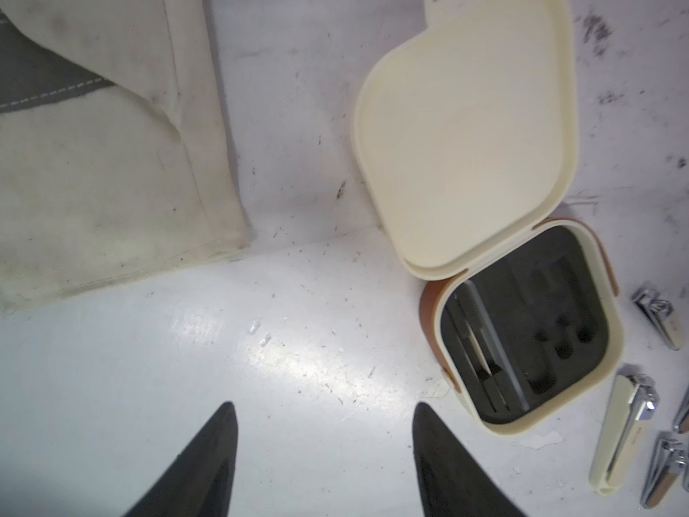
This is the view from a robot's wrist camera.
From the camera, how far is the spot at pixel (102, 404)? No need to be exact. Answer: 159 millimeters or so.
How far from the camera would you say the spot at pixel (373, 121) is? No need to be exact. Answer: Depth: 128 millimeters.
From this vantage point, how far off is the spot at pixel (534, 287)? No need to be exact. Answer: That's 177 millimeters.
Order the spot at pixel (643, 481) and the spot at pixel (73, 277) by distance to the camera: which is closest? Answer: The spot at pixel (73, 277), by the look of it.
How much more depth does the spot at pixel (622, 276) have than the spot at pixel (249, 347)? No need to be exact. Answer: Depth difference is 35 millimeters.
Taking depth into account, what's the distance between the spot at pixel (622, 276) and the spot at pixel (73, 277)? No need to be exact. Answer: Roughly 327 millimeters in a straight line.
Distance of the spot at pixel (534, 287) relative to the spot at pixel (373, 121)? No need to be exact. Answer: They're about 131 millimeters apart.
